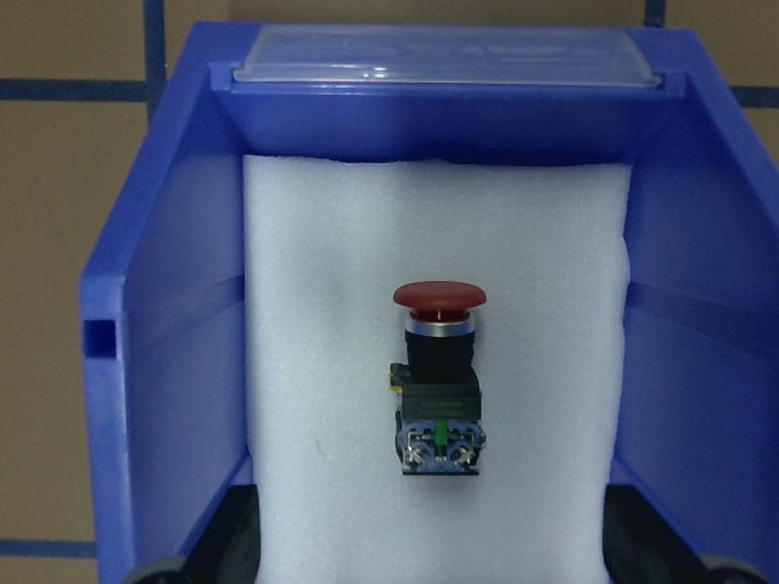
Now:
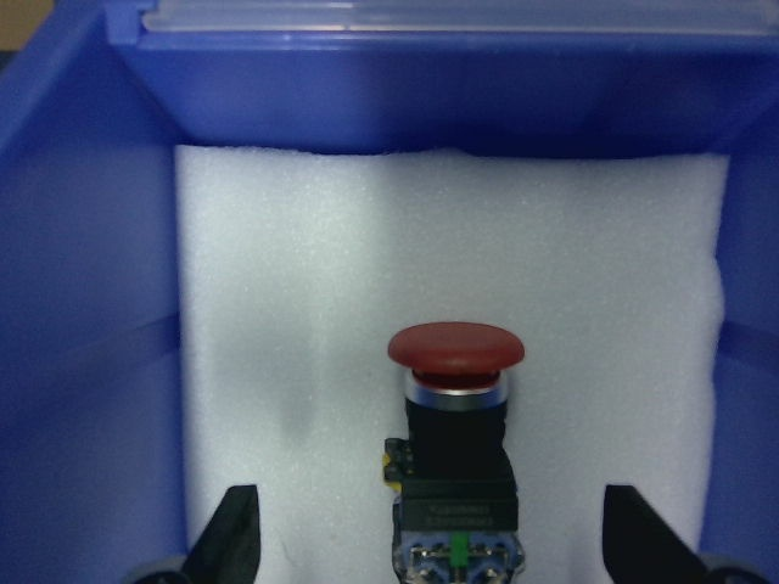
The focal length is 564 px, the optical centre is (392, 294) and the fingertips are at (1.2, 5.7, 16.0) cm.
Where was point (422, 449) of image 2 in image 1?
[417, 365]
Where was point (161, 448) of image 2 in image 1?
[233, 369]
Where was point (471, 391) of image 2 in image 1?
[450, 323]
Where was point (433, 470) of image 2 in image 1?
[424, 379]
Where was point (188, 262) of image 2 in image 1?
[252, 237]
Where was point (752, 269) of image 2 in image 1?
[646, 245]
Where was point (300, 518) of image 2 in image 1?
[329, 423]
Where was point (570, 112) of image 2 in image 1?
[518, 135]
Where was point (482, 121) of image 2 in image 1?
[459, 140]
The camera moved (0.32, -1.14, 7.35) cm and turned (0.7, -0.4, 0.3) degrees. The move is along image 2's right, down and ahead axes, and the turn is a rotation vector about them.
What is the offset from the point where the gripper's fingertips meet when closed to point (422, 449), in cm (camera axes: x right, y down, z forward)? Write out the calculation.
Same point in image 1: (417, 365)
Lens distortion: small
Corrected for the turn = (417, 365) rotated by (-0.7, 0.4, -0.3) degrees = (421, 372)
Shift in y = 372 - 449 = -77 px
Pixels from centre = 372 - 294 = 78 px
Depth = (focal length * move down - pixels from centre * move ahead) / shift = (564 * (-1.14) - 78 * 7.35) / (-77) = (-642.96 - 573.3) / (-77) = -1216.26 / (-77) = 15.8 cm
Right of the camera = (x - centre x) * depth / focal length = (422 - 392) * 15.8 / 564 = 0.8 cm
Down from the camera = (y - centre y) * depth / focal length = (449 - 294) * 15.8 / 564 = 4.3 cm
From the fingertips = (right, down, depth) - fingertips = (0.8, 4.3, 15.8) - (1.2, 5.7, 16.0) = (-0.4, -1.4, -0.2) cm
Between the fingers? maybe
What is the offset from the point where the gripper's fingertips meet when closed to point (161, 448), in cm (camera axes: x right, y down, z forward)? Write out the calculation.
Same point in image 1: (233, 369)
Lens distortion: small
Corrected for the turn = (233, 369) rotated by (-0.7, 0.4, -0.3) degrees = (237, 377)
Shift in x = 237 - 161 = 76 px
Pixels from centre = 237 - 392 = -155 px
Depth = (focal length * move right - pixels from centre * move ahead) / shift = (564 * 0.32 - (-155) * 7.35) / 76 = (180.48 - (-1139.25)) / 76 = 1319.73 / 76 = 17.4 cm
Right of the camera = (x - centre x) * depth / focal length = (161 - 392) * 17.4 / 564 = -7.1 cm
Down from the camera = (y - centre y) * depth / focal length = (448 - 294) * 17.4 / 564 = 4.8 cm
From the fingertips = (right, down, depth) - fingertips = (-7.1, 4.8, 17.4) - (1.2, 5.7, 16.0) = (-8.3, -0.9, 1.4) cm
Between the fingers? no
